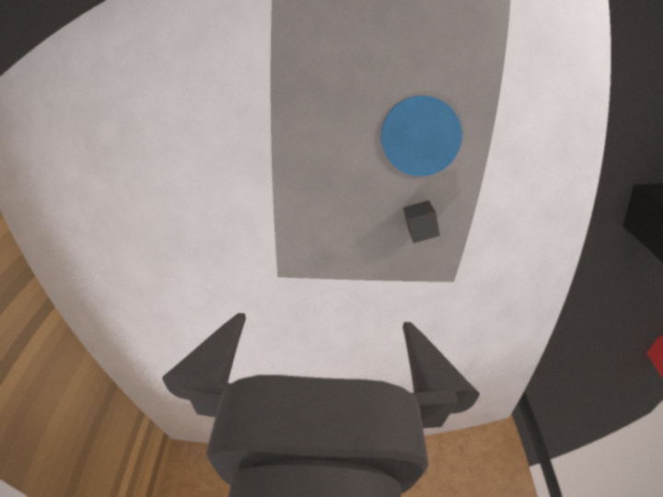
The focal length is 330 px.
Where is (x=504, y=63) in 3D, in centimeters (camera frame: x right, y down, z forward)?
(19.7, -21.1, 29.3)

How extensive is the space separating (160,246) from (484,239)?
464 mm

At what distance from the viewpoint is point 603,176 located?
1.021m

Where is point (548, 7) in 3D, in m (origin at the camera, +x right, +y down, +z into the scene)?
(0.255, -0.283, 0.246)

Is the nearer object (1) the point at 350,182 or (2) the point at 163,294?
(1) the point at 350,182

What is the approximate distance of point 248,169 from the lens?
1.215 feet

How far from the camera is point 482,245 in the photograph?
16.83 inches

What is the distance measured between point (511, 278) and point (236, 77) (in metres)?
0.479

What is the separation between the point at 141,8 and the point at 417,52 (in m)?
0.317

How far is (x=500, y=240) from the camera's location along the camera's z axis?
42.3 centimetres

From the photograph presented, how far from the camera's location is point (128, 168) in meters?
0.363

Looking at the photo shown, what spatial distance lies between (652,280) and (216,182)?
2.420 m

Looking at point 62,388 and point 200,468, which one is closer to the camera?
point 62,388

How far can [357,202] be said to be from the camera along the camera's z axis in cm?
39.4

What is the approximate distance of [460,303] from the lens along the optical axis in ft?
1.599

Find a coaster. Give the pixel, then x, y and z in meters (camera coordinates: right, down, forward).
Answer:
(421, 135), at (0.101, -0.127, 0.343)

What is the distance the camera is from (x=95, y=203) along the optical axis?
0.389 metres

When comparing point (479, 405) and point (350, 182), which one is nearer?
point (350, 182)

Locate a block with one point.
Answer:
(421, 221)
